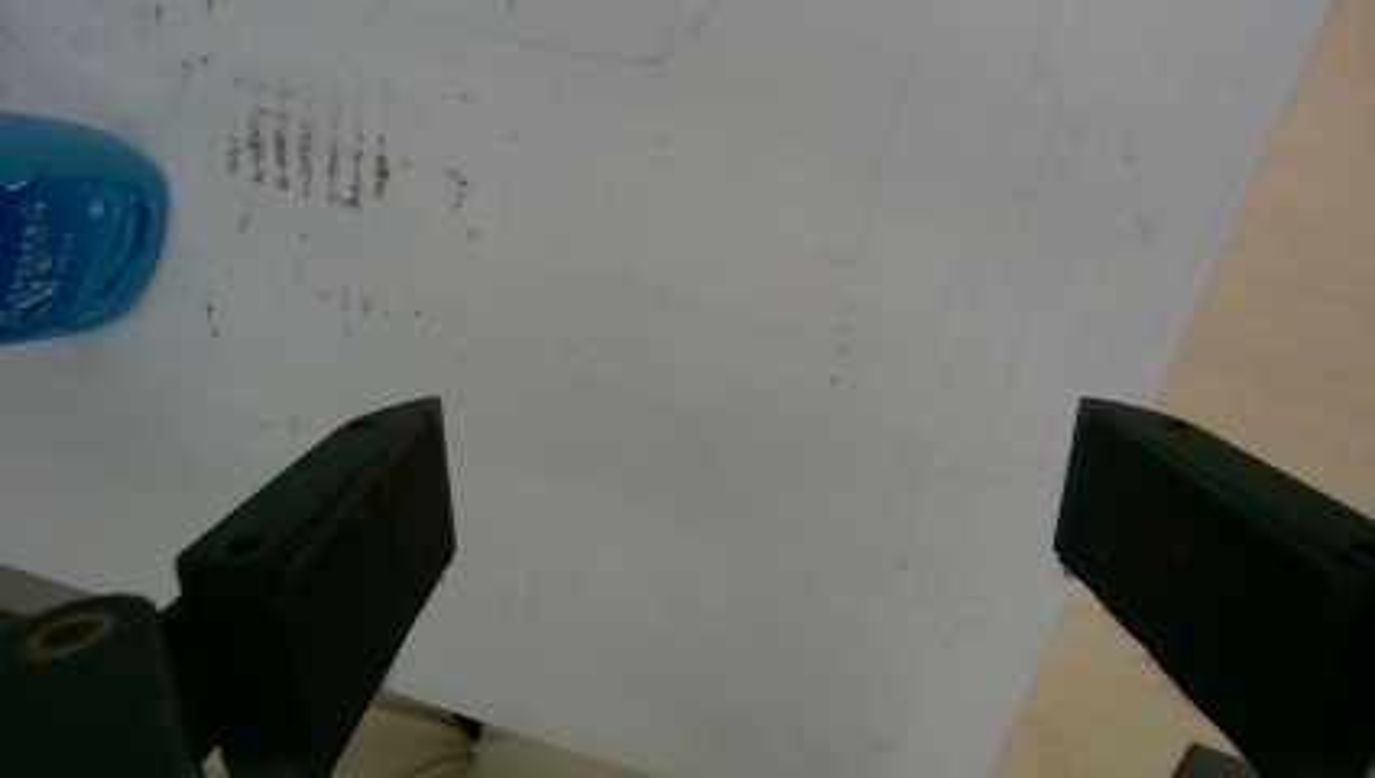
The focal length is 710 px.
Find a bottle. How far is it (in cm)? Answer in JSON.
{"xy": [76, 228], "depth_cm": 26.9}
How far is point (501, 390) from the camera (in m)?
0.30
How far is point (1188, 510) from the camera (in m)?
0.07
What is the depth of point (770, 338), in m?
0.28
